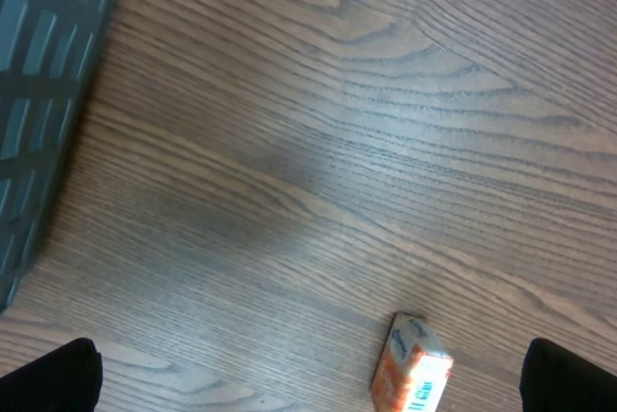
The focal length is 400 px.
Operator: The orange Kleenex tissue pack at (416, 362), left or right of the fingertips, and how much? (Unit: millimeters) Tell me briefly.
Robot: 72 mm to the right or so.
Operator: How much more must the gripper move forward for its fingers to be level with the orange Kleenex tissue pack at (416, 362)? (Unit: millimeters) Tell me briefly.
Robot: It's 118 mm.
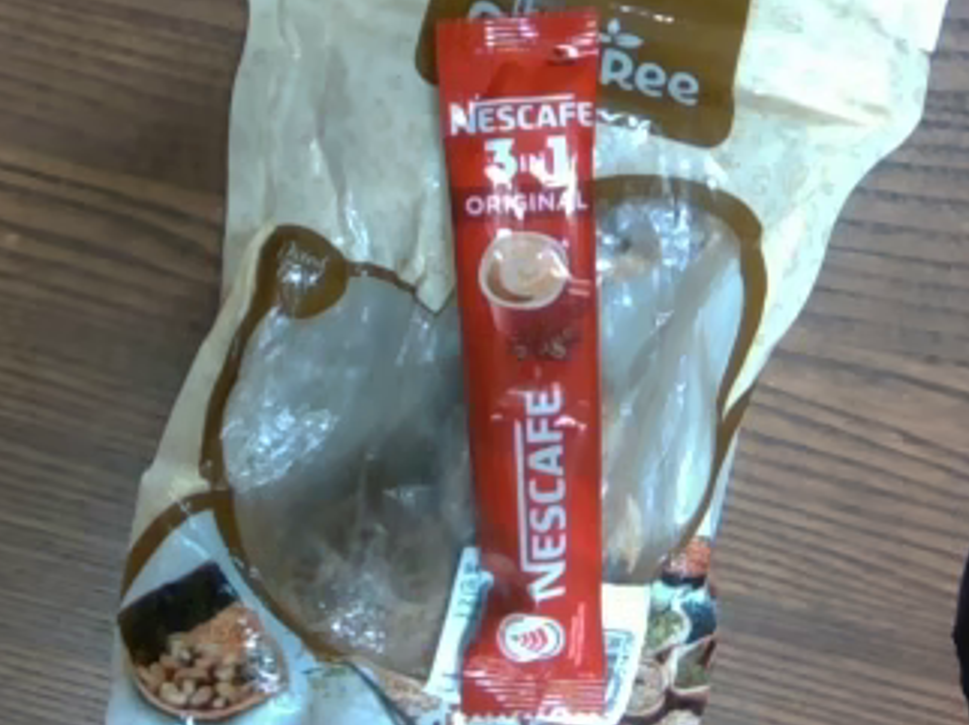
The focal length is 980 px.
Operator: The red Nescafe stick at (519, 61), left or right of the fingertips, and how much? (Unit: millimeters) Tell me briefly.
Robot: 20 mm to the right or so.
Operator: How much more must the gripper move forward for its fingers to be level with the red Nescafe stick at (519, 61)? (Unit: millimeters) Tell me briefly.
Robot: It's 124 mm.
